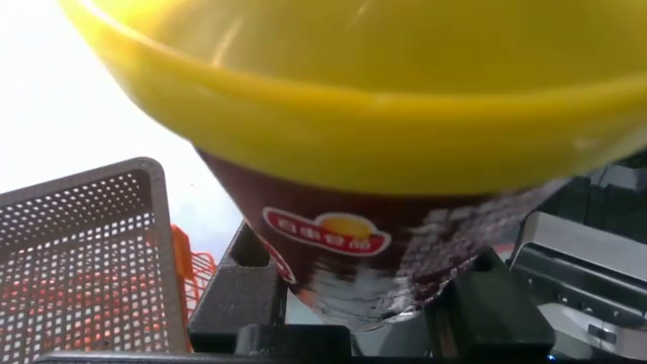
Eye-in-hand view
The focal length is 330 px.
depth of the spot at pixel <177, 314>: 35 centimetres
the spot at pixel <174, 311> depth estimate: 35 centimetres
